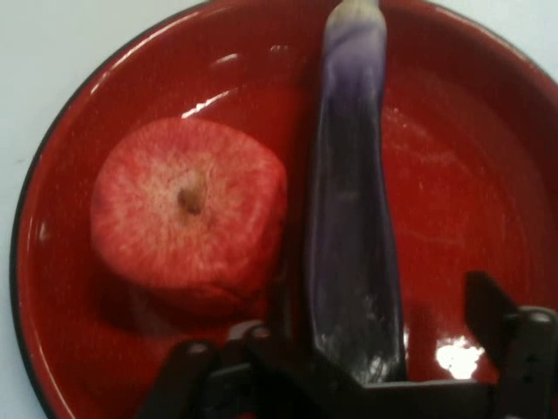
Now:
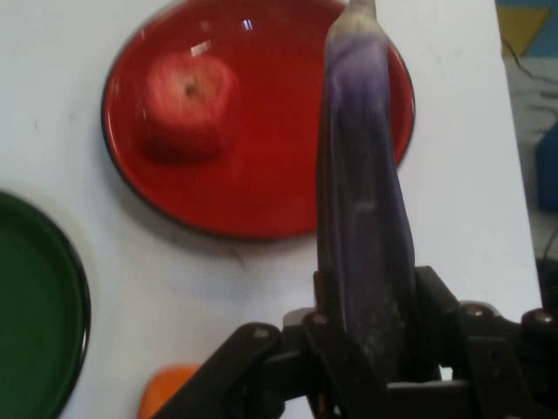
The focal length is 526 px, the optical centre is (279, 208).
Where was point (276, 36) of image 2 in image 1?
hidden
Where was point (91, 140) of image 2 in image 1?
[6, 269]
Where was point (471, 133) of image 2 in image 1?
out of view
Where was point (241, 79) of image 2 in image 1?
[289, 160]
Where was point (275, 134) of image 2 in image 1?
hidden
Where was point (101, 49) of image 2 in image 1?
[50, 97]
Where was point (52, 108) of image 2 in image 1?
out of view
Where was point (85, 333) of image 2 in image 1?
out of view
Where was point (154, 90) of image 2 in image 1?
[113, 201]
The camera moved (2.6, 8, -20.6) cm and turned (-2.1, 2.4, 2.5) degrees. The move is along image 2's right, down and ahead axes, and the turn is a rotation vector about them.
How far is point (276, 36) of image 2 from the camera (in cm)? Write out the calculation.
Match in image 1: hidden, so can't triangulate
Depth by eye ≈ 48.2 cm
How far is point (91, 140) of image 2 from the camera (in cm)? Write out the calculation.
Match in image 1: (6, 269)
Lens distortion: small
Without the rotation = (6, 269) rotated by (2.1, -2.4, -2.5) degrees = (-19, 263)
Shift in y = 263 - 140 = 123 px
Pixels from centre = 263 - 208 = 55 px
Depth = (focal length · move down - pixels from centre · move ahead) / shift = (526 · 8 - 55 · (-20.6)) / 123 = (4208 - (-1133)) / 123 = 5341 / 123 = 43.4 cm
